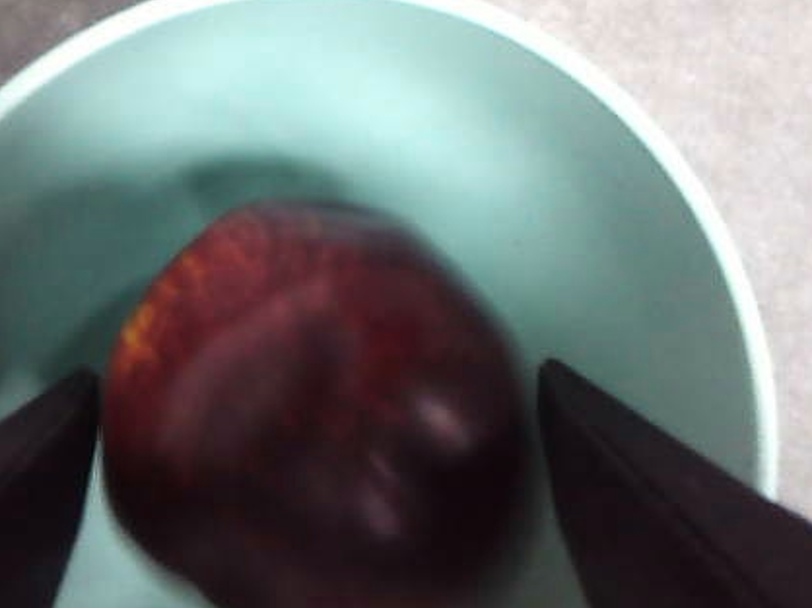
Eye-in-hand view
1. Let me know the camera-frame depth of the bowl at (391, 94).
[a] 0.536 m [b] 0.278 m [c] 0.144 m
[c] 0.144 m
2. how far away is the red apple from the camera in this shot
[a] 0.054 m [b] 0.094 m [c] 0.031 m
[b] 0.094 m
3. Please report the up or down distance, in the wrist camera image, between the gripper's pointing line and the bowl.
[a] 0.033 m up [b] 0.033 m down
[a] 0.033 m up
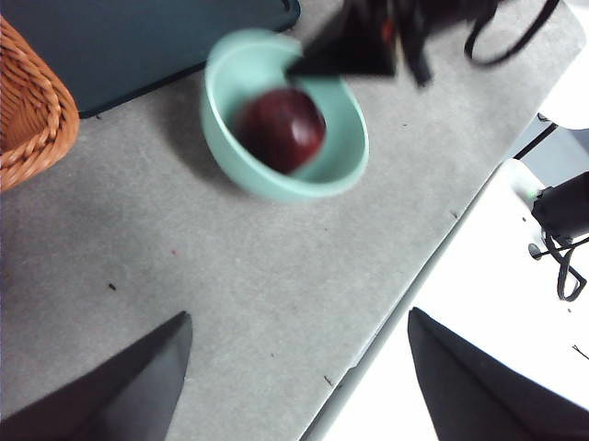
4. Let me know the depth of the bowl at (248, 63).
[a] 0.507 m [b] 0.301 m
[b] 0.301 m
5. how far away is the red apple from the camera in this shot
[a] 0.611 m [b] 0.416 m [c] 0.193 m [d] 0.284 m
[d] 0.284 m
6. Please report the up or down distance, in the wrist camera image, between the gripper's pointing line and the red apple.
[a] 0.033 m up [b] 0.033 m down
[a] 0.033 m up
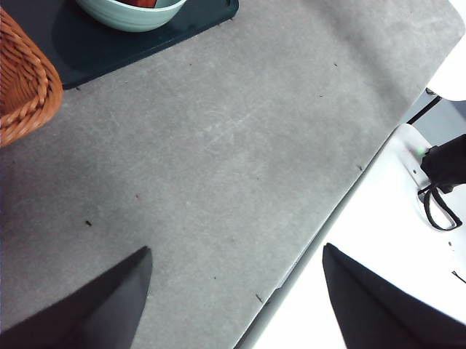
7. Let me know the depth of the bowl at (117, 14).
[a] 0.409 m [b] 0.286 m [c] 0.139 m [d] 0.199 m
[b] 0.286 m
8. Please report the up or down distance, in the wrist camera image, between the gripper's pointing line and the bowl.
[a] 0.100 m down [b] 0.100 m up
[b] 0.100 m up
